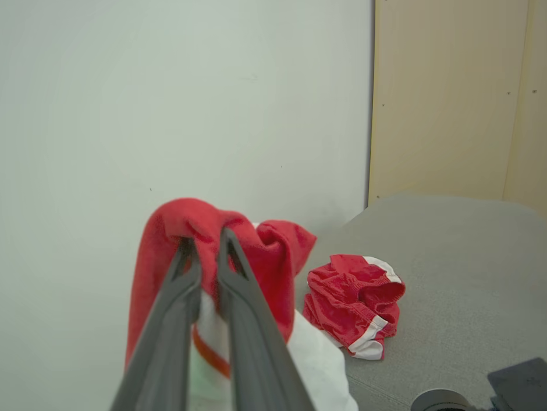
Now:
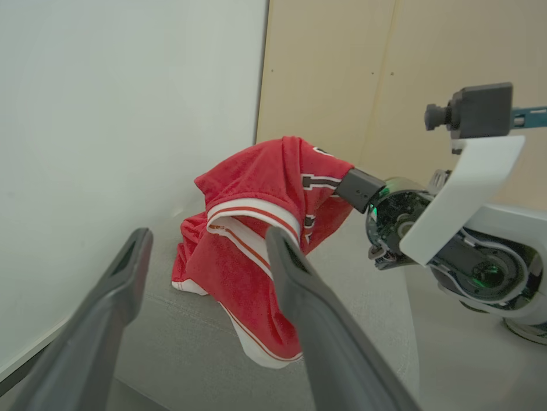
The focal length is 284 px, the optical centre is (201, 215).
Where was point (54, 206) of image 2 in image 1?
hidden
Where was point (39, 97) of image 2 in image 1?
[180, 162]
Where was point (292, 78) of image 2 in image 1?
[408, 103]
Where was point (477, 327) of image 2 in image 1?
out of view
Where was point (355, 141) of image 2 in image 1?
[494, 163]
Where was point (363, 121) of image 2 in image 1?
[503, 140]
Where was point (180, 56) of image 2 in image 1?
[288, 104]
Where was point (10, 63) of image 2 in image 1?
[162, 140]
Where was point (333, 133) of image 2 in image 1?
[465, 156]
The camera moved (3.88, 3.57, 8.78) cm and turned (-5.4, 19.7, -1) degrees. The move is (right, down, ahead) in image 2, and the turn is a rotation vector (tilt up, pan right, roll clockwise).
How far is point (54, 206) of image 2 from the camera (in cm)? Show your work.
Same point in image 1: hidden, so can't triangulate
Estimated depth ≈ 64.7 cm
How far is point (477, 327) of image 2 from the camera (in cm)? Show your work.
Same point in image 1: out of view, so can't triangulate
Estimated depth ≈ 78.7 cm
